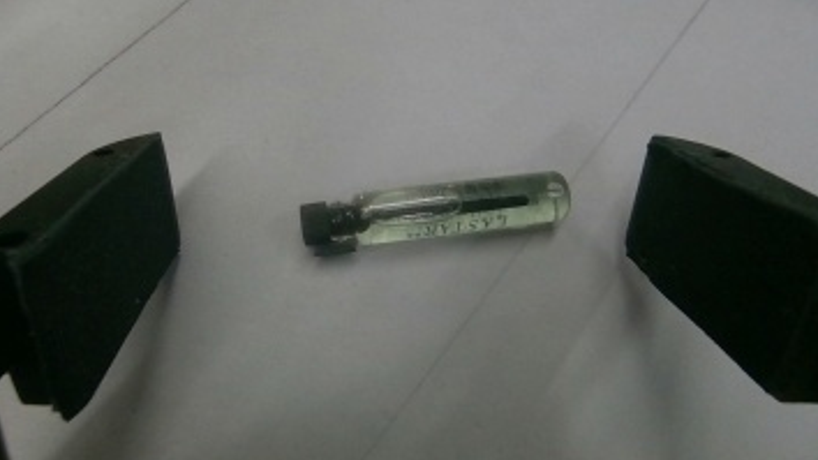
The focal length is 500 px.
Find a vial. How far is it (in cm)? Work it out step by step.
Location: (412, 213)
Endpoints: (304, 229), (569, 194)
Size in pixels = √((569 − 304)² + (229 − 194)²) = 267 px
Actual size ≈ 5.3 cm
Depth = focal length × actual size ÷ size in pixels = 500 × 5.3 ÷ 267 = 9.9 cm
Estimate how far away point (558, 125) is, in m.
0.114
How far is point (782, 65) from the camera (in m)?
0.125
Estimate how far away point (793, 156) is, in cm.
11.7
